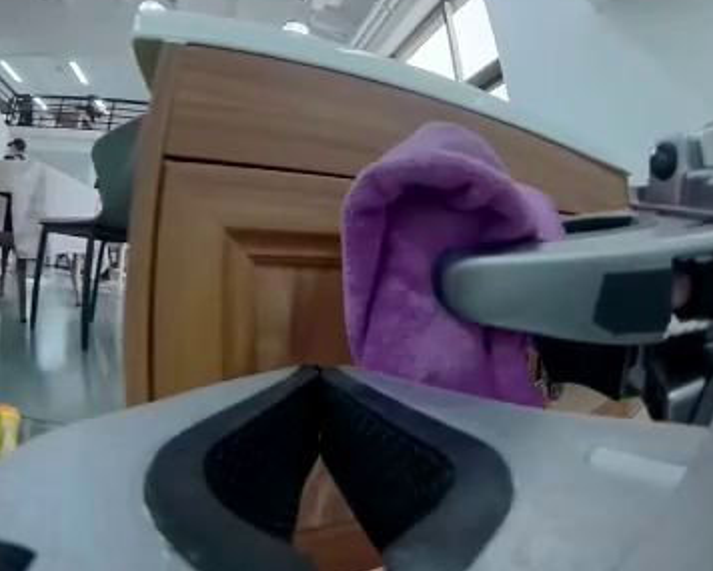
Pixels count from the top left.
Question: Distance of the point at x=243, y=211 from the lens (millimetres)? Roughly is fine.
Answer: 149

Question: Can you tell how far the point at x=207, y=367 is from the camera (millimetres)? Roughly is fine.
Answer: 149

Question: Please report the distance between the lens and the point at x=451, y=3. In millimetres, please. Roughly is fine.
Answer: 3399

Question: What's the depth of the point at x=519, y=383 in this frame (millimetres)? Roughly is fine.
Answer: 120

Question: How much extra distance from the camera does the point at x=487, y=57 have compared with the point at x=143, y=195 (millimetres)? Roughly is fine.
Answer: 2945

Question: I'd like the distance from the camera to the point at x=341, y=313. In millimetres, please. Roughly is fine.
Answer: 182

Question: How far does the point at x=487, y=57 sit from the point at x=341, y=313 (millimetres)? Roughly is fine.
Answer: 4429

